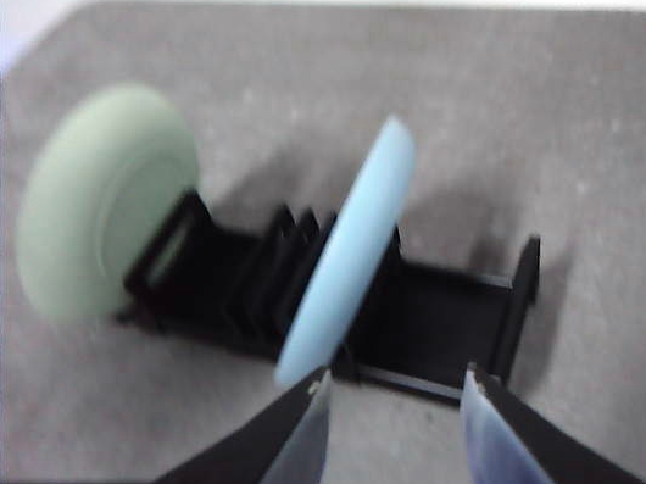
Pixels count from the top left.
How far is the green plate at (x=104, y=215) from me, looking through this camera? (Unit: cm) That's 38.8cm.
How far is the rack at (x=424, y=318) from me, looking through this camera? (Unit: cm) That's 45.2cm.
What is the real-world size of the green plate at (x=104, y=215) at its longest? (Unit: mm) Estimated 182mm.
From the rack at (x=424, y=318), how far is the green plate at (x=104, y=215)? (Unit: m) I'd say 0.250m.
